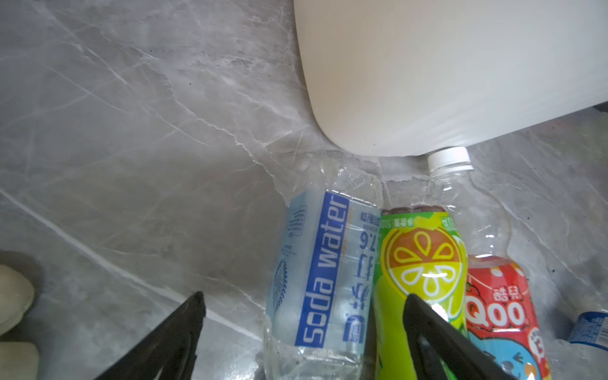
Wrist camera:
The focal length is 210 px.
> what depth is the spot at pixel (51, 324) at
about 122 mm
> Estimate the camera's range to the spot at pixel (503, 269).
about 150 mm
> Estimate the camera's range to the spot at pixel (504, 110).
about 122 mm
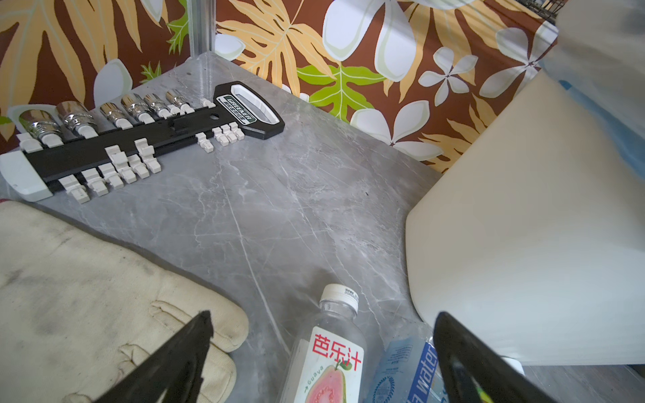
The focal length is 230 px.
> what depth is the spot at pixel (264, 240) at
about 279 mm
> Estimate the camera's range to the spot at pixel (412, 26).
about 398 mm
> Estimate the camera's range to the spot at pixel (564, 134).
about 171 mm
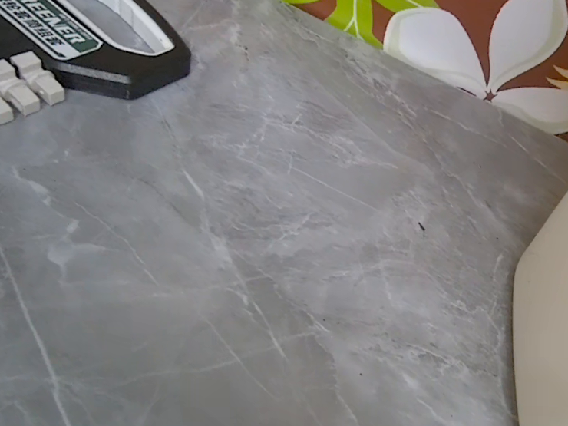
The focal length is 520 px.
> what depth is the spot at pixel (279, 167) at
about 364 mm
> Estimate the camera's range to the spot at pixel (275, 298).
about 303 mm
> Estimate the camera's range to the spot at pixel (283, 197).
about 349 mm
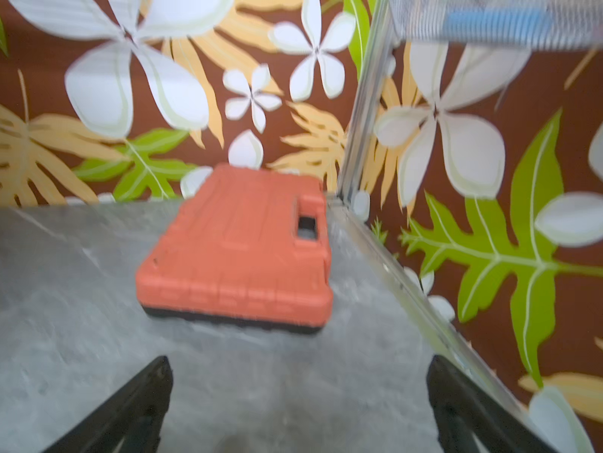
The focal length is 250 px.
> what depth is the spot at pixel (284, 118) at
about 462 mm
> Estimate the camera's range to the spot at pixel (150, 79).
about 366 mm
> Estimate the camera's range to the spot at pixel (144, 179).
about 436 mm
